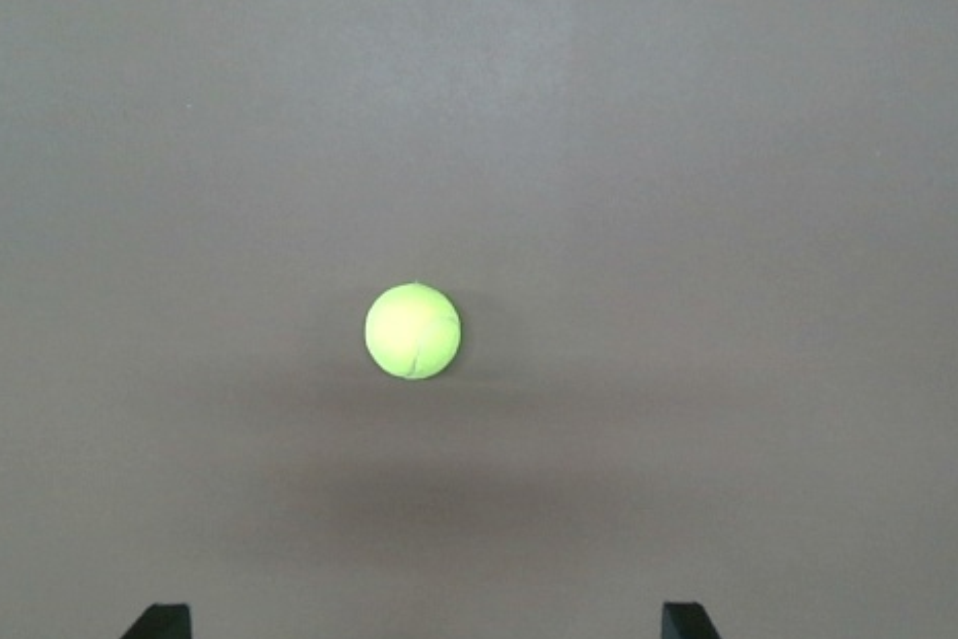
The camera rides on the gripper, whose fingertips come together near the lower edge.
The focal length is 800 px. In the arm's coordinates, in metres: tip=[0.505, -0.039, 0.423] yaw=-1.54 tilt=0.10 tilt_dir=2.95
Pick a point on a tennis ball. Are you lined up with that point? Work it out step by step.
Tennis ball: pixel (412, 327)
Where the gripper would land: (478, 290)
Offset right in the image ≈ -0.043 m
Offset up in the image ≈ -0.016 m
Image right, in the arm's axes = (cos(yaw), sin(yaw)) = (cos(-1.54), sin(-1.54)) = (0.031, -1.000)
Image up, in the arm's axes = (-sin(yaw), cos(yaw)) = (1.000, 0.031)
Move = offset right × image right + offset up × image up = -0.043 × (0.031, -1.000) + (-0.016) × (1.000, 0.031) = (-0.017, 0.043) m
Target = tip + move = (0.505, -0.039) + (-0.017, 0.043) = (0.488, 0.004) m
Distance to move = √((-0.017)² + 0.043²) = 0.046 m
Lined up (within 0.02 m)? 0.046 ≥ 0.02, so no
